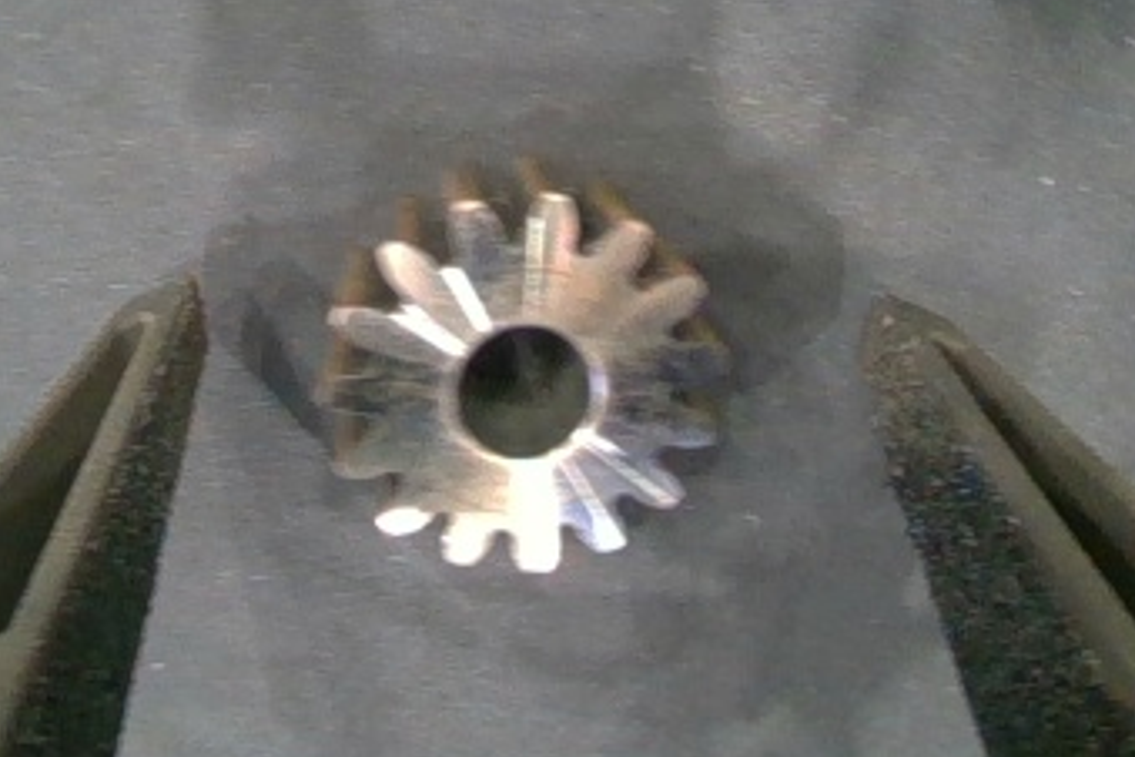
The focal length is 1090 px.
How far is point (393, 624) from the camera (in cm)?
15.5
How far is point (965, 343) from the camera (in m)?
0.112
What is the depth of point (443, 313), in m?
0.115
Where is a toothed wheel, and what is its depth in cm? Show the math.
Location: (513, 383)
Edge pixels: (329, 381), (698, 381)
Size in pixels = 698 - 329 = 369 px
Physical size ≈ 4.0 cm
Depth = focal length × physical size / size in pixels = 1090 × 4.0 / 369 = 11.8 cm
